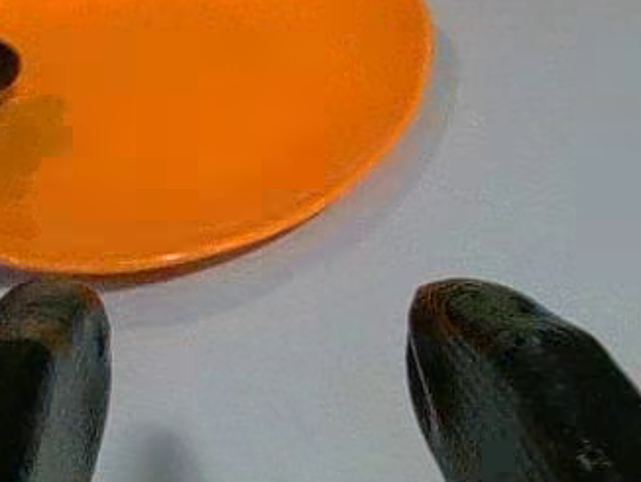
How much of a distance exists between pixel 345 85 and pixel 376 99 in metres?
0.02

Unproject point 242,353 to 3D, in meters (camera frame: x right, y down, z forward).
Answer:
(-0.022, 0.031, 0.220)

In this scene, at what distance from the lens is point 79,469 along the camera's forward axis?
3.14 inches

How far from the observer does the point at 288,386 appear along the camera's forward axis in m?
0.21

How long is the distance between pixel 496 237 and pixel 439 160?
0.04 metres

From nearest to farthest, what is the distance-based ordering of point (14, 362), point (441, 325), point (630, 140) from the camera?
point (14, 362) → point (441, 325) → point (630, 140)

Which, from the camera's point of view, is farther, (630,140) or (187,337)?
(630,140)

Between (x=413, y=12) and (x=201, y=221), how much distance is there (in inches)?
5.67

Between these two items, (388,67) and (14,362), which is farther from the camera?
(388,67)

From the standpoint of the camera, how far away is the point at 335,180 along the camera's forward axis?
26.7cm

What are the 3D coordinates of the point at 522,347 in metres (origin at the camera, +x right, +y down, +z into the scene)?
(0.019, 0.010, 0.079)

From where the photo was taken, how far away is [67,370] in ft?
0.25

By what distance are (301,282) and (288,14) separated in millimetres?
168

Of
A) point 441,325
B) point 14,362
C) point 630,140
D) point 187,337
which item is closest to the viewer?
point 14,362

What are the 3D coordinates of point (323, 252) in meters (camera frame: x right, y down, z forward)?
(0.000, 0.004, 0.246)

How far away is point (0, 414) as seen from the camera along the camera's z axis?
6.3cm

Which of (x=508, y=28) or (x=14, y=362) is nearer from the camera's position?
(x=14, y=362)

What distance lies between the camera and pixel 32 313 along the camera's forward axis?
79mm

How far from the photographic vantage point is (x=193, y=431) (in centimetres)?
20.1

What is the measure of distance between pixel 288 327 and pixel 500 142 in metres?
0.11

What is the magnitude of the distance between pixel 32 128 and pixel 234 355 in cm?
14.1

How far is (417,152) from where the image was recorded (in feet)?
0.92

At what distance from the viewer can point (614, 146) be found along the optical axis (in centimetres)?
28.3
